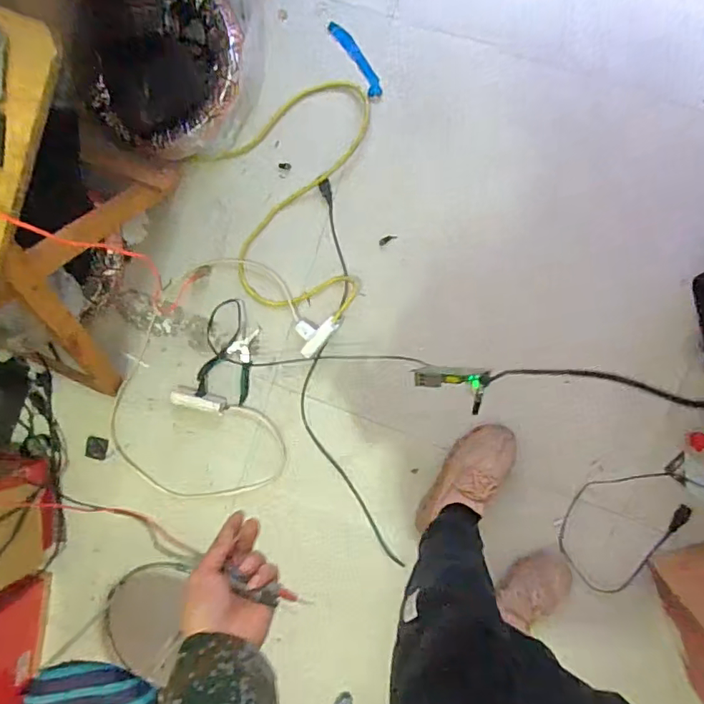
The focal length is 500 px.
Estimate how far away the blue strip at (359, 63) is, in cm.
102.4
